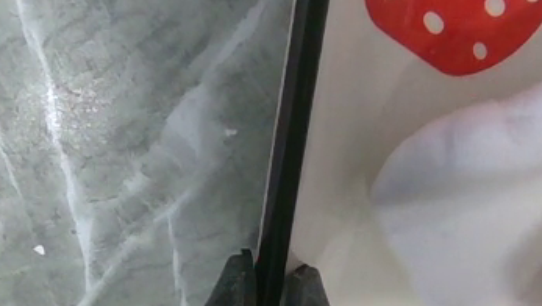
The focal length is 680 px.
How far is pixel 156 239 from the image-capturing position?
0.508 ft

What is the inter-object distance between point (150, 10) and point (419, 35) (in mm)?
51

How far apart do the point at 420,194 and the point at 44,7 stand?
8.4 cm

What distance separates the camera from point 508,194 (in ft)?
0.472

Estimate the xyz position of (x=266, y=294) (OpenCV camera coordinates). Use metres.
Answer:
(-0.001, 0.025, 0.117)

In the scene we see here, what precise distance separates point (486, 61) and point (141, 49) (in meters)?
0.067

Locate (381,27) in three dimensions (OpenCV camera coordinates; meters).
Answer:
(0.021, -0.024, 0.129)

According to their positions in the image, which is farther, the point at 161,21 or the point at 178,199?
the point at 178,199

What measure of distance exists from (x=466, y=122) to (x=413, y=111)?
0.011 m

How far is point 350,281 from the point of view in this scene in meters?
0.162

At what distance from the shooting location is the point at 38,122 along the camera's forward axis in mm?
136

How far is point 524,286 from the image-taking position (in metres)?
0.155

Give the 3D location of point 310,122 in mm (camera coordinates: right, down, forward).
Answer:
(8, -6, 139)

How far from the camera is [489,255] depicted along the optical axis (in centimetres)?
15.2

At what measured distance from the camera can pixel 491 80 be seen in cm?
13.5

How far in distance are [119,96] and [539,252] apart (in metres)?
0.098

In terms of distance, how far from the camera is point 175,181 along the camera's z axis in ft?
0.482

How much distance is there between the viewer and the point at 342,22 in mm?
128
